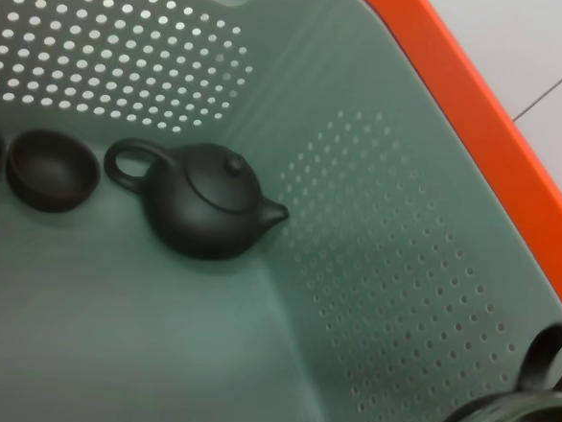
<question>If you stretched a string from the spot at pixel (62, 169) straight to the dark teapot seen at (203, 199), how long would it be in metres?</question>
<answer>0.082</answer>
<question>I'm wondering how far the spot at pixel (474, 358) is from the dark teacup seen at (51, 168). Answer in metres.</question>
<answer>0.250</answer>
<question>does the spot at pixel (474, 358) exceed 0.5 m in distance from the camera
Return a boolean.</question>
<answer>False</answer>
<question>What's the depth to the dark teapot seen at (203, 199) in metres?</question>
<answer>0.347</answer>
<question>Depth of the dark teacup seen at (51, 168) from the viewer in metres?</question>
<answer>0.337</answer>
<question>Tell me if the spot at pixel (259, 184) is farther away than the spot at pixel (444, 140). Return a boolean.</question>
<answer>True</answer>
